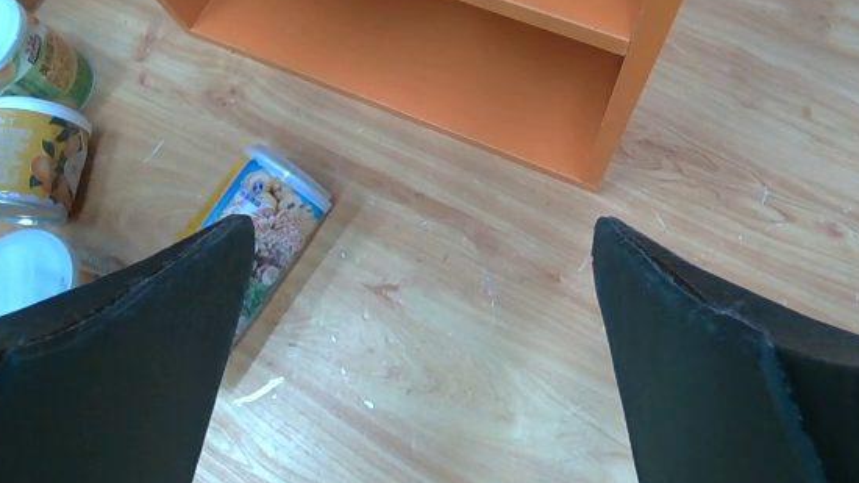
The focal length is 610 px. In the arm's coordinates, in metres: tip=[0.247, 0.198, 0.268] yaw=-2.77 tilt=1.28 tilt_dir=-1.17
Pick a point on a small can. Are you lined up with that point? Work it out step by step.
Small can: pixel (22, 180)
Where the gripper would land if lowered vertically: (473, 345)
Offset right in the picture ≈ -0.289 m
Offset up in the picture ≈ 0.099 m
Picture right, in the arm's axes = (cos(yaw), sin(yaw)) = (cos(-2.77), sin(-2.77)) = (-0.932, -0.363)
Picture up, in the arm's axes = (-sin(yaw), cos(yaw)) = (0.363, -0.932)
Move = offset right · picture right + offset up · picture up = -0.289 · (-0.932, -0.363) + 0.099 · (0.363, -0.932) = (0.305, 0.013) m
New position = tip + move = (0.247, 0.198) + (0.305, 0.013) = (0.552, 0.211) m
Length of the move = √(0.305² + 0.013²) = 0.305 m
Lined up (within 0.02 m)? 0.305 ≥ 0.02, so no
